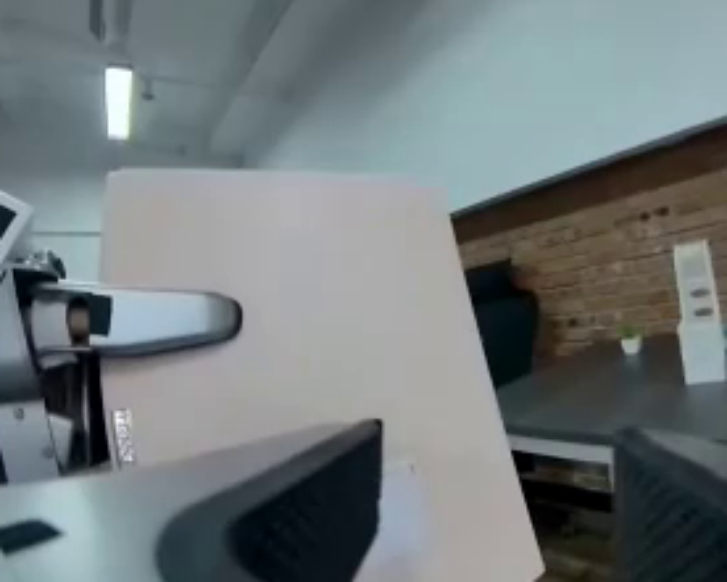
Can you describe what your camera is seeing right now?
My metallic gripper fingers are around a large, pale beige box-like object, with a dark desk, a small potted plant and a brick wall behind it on the right.
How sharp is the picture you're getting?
Somewhat soft and blurry
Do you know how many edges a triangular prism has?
Nine edges
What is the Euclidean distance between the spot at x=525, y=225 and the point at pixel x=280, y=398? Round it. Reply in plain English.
~1.6 metres
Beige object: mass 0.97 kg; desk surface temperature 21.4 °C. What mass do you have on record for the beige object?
The beige object's mass is recorded as 0.97 kg.
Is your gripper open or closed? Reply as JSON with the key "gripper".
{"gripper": "open"}
